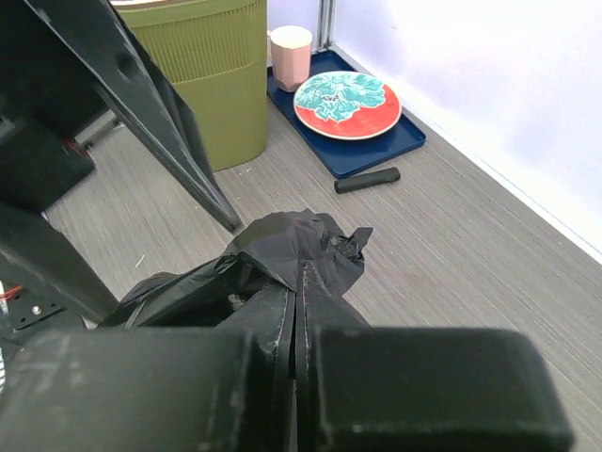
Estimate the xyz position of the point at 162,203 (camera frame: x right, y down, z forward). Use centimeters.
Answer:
(-24.0, -3.7, 62.9)

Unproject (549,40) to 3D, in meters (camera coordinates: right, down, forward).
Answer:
(0.362, -0.270, 0.533)

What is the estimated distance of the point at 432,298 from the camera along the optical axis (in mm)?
541

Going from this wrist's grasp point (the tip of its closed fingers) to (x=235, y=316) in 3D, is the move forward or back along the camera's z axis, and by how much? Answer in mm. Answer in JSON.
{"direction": "back", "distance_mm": 61}

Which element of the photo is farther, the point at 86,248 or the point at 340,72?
the point at 340,72

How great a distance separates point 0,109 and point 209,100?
42.7cm

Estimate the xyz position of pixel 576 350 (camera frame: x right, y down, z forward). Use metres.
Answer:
(0.377, 0.172, 0.501)

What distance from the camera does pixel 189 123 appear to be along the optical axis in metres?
0.186

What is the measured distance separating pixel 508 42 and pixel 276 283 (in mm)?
654

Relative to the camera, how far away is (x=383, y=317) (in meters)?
0.523

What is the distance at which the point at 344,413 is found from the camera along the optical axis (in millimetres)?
30

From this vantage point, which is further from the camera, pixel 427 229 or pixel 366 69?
pixel 366 69

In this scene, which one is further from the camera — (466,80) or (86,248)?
(466,80)

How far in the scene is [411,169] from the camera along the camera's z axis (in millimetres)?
686

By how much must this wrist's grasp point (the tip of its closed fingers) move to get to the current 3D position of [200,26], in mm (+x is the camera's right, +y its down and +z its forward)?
(-121, -261, 297)

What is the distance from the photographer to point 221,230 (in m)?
0.601

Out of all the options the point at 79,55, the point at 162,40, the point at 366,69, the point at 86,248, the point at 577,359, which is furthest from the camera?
the point at 366,69

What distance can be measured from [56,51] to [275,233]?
10.9 centimetres

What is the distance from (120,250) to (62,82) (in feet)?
1.562

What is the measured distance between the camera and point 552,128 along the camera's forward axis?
585mm

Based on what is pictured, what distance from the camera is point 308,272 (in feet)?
0.418

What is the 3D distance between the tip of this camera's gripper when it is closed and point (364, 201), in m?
0.508

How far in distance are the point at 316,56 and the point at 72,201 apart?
632 mm

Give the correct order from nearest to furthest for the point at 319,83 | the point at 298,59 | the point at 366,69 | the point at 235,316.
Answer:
1. the point at 235,316
2. the point at 298,59
3. the point at 319,83
4. the point at 366,69

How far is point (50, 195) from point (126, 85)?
0.277 feet

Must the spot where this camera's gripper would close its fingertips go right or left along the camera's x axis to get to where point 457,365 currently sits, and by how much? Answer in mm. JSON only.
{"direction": "right", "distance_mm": 16}

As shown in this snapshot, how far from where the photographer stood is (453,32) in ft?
2.142
